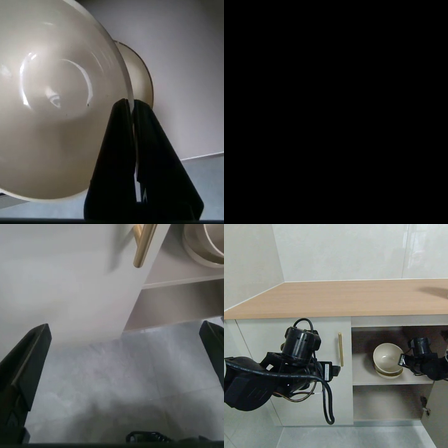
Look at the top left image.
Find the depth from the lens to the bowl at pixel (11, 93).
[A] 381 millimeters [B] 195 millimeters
[B]
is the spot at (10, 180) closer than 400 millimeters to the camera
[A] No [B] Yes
[B]
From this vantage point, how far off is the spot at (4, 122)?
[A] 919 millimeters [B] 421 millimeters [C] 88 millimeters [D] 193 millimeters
[D]
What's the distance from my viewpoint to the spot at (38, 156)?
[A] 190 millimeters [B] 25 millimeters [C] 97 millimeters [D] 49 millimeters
[A]
